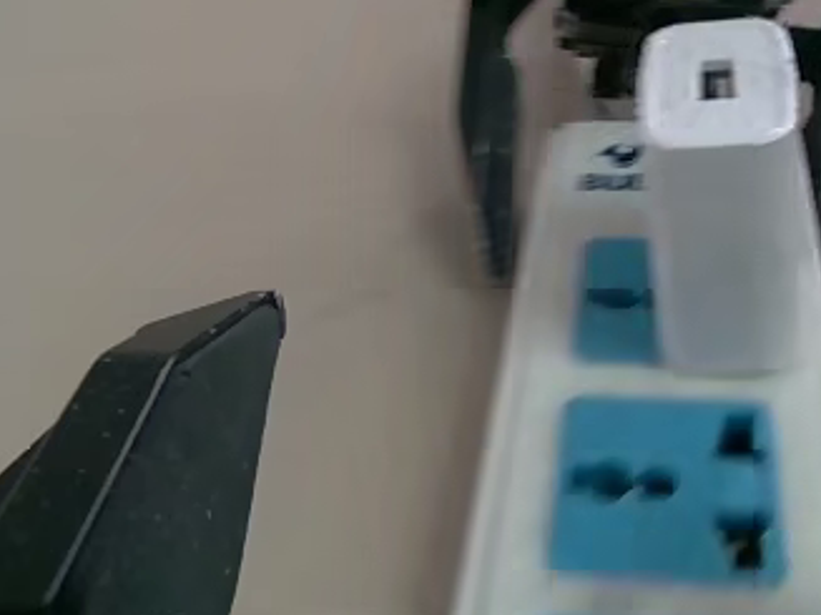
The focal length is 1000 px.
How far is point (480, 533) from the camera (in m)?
0.150
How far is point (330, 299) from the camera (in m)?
0.249
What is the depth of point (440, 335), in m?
0.236
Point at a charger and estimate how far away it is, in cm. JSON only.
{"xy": [729, 212], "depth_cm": 14.9}
